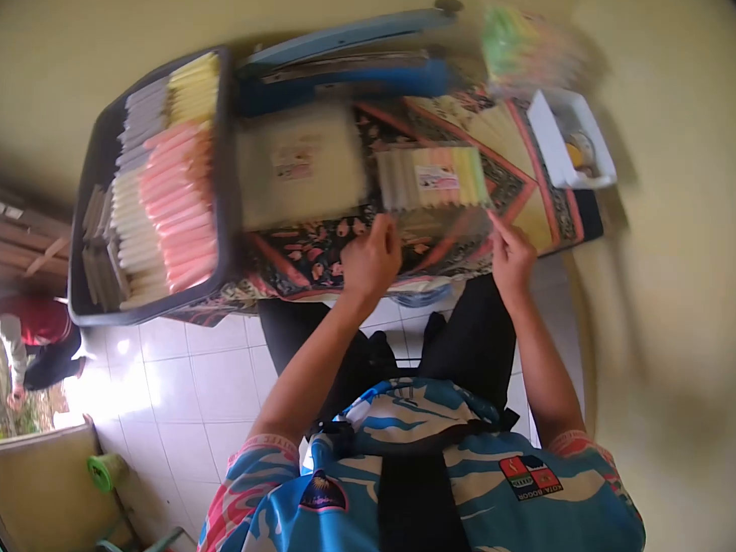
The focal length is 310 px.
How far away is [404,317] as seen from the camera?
1.17 m

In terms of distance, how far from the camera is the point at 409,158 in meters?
0.48

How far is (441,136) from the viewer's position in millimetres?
523

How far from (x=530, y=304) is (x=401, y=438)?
0.27 meters

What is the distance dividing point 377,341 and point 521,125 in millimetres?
778

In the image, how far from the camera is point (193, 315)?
24.53 inches

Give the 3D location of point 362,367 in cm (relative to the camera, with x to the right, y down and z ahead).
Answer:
(-1.3, 25.8, 84.7)

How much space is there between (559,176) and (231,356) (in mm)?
1263

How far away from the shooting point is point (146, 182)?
0.36m

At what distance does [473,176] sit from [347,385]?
1.809 feet

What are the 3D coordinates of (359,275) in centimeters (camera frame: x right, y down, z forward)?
(-1.1, -0.1, 43.1)

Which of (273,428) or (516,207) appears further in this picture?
(516,207)

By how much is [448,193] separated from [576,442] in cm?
42.4

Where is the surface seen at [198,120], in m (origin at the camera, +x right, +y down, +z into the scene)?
(-0.257, -0.242, 0.381)

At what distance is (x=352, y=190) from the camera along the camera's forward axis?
1.660 feet

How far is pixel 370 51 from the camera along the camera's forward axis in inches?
17.55

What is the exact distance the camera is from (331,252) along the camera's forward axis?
0.49m

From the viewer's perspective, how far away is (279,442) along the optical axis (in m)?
0.35

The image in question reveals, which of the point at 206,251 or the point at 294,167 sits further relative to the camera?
the point at 294,167

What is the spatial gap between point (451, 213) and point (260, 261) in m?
0.32
